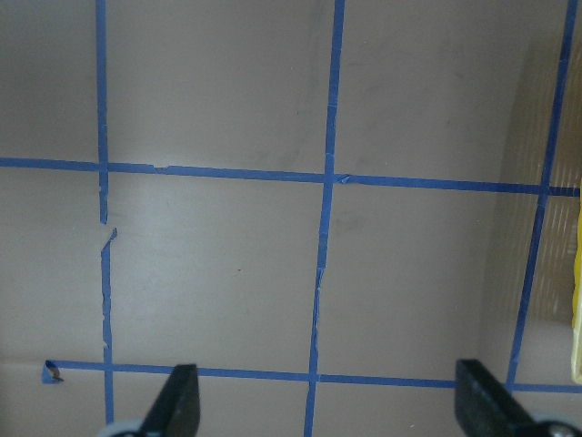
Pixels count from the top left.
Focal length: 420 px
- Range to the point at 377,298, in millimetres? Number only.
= 487
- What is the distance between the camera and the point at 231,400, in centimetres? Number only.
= 51.3
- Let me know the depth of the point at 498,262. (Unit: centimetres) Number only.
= 47.8
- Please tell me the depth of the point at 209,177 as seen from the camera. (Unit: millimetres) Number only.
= 459
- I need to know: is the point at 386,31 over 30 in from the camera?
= No
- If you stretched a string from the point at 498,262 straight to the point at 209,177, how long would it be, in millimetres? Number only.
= 338
